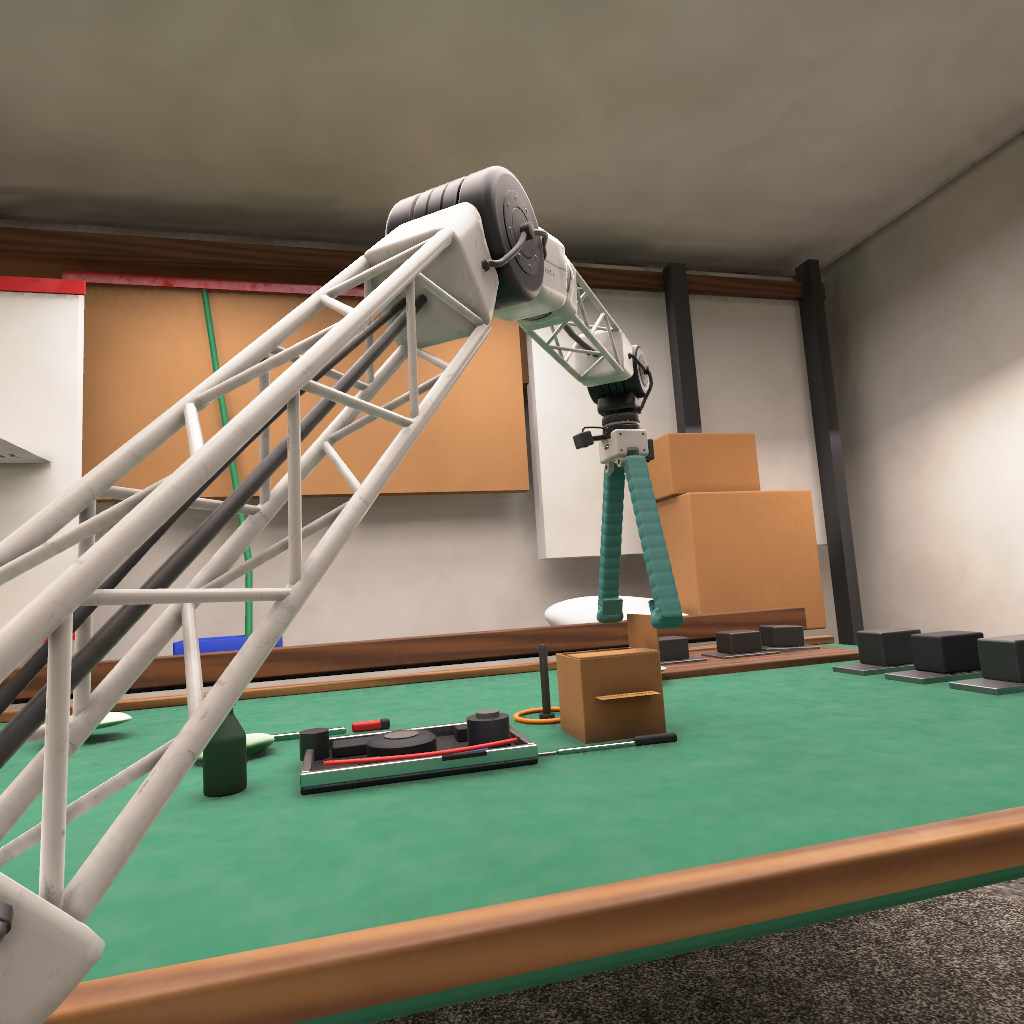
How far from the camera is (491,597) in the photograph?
297.9 centimetres

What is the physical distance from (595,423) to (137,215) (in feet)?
6.896

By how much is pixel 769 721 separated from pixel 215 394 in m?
1.027

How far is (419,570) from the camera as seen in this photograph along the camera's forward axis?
291.4cm

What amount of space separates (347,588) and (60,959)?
2679 millimetres

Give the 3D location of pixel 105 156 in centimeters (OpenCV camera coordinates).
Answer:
(-145.3, -127.1, 234.9)

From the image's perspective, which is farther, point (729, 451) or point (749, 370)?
point (749, 370)

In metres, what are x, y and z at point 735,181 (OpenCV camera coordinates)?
(0.929, -1.373, 2.730)

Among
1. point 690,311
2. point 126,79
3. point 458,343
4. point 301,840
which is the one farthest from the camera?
point 690,311

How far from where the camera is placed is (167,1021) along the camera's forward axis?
1.399 feet

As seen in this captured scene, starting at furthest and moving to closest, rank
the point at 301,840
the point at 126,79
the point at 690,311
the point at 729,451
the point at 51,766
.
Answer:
the point at 690,311, the point at 729,451, the point at 126,79, the point at 301,840, the point at 51,766

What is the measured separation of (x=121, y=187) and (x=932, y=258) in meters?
3.393

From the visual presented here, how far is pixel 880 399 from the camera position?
10.561ft

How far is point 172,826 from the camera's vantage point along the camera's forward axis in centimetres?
75.7

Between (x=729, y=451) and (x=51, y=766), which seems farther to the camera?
(x=729, y=451)

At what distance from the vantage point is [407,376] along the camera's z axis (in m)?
2.777

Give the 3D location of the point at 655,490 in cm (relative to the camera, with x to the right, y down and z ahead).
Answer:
(58.6, -8.8, 268.1)

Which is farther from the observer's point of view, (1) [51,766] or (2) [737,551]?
(2) [737,551]

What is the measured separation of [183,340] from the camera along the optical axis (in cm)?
257.2

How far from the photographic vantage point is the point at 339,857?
0.635 metres

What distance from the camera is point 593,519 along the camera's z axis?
9.458 feet

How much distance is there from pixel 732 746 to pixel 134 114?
2.569 m

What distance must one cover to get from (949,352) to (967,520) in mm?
731
